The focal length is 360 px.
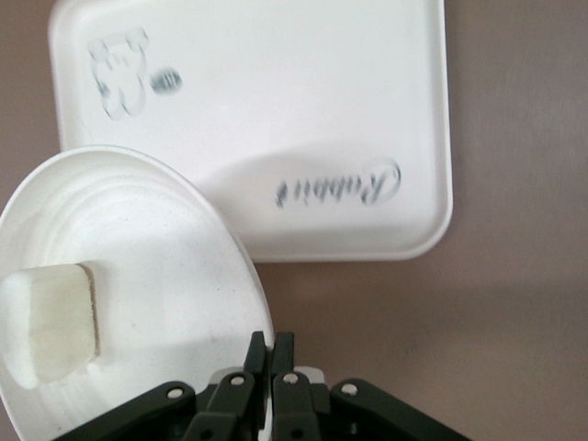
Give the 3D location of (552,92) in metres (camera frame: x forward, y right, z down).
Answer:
(0.199, 0.145, -0.073)

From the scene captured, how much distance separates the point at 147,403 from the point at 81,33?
32.3cm

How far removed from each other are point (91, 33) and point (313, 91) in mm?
206

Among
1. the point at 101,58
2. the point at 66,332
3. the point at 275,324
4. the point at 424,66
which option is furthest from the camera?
the point at 101,58

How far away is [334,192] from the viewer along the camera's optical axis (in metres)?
0.24

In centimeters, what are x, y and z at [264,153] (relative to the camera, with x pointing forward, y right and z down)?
(25.5, -2.3, -4.9)

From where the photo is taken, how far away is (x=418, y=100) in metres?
0.22

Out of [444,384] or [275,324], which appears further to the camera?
[275,324]

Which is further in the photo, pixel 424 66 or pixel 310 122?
pixel 310 122

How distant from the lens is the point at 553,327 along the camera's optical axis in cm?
20.8

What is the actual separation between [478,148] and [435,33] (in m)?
0.07

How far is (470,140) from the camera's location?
21.4cm

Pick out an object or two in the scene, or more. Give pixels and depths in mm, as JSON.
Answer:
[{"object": "plate", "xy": [138, 248], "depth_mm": 176}, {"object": "tray", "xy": [276, 110], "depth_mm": 249}, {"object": "bun", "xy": [51, 322], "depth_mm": 186}]

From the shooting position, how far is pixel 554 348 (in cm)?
20.8

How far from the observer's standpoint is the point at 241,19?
0.25m

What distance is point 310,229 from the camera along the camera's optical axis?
24.6 cm

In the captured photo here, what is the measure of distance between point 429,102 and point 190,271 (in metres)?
0.17

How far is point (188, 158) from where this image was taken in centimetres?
27.5
